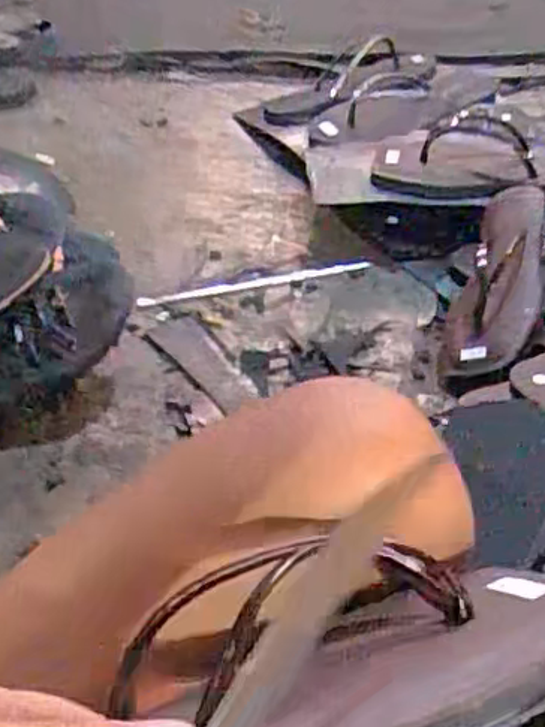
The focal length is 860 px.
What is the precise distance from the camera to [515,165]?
934 millimetres

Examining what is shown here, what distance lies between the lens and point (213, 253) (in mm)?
982

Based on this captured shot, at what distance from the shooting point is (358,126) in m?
1.08

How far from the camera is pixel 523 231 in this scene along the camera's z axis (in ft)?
2.78

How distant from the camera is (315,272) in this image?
35.62 inches

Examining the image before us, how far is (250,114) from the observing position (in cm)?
111.6

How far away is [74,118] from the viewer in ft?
3.81

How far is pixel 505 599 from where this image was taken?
28.8 centimetres

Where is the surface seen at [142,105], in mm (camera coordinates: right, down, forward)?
(-168, -341, 1262)

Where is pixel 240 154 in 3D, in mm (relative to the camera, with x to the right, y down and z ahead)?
(-32, -235, 1053)

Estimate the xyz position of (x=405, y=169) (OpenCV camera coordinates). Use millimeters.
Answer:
(140, -198, 920)

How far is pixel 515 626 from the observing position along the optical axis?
271 millimetres
